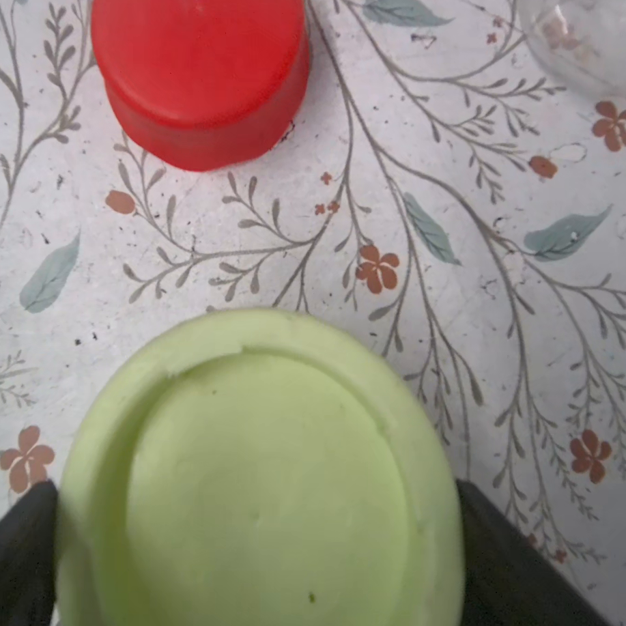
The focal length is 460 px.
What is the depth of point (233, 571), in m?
0.085
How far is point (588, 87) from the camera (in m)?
0.162
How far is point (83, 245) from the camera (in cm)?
16.1
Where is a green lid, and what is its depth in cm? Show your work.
Pixel: (261, 502)
Edge pixels: (61, 489), (455, 489)
Apparent size = 455 - 61 = 394 px
Physical size ~ 7.1 cm
Distance from the camera = focal length * physical size / apparent size = 460 * 7.1 / 394 = 8.3 cm
